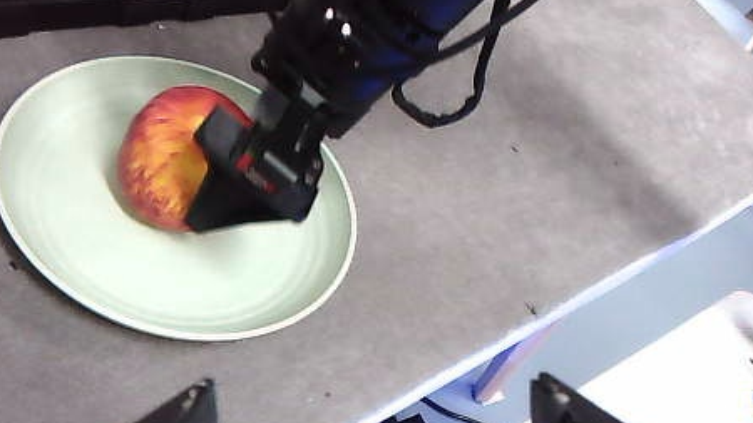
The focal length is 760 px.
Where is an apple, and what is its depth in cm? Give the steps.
Location: (159, 156)
Edges: (136, 215), (209, 90)
Apparent span = √((209 − 136)² + (215 − 90)²) = 145 px
Physical span ≈ 7.7 cm
Depth = focal length × physical span ÷ apparent span = 760 × 7.7 ÷ 145 = 40.4 cm
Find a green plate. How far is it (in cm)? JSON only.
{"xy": [241, 281], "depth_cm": 42.2}
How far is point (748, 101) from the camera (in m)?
0.874
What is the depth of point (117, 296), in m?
0.384
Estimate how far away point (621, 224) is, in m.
0.621
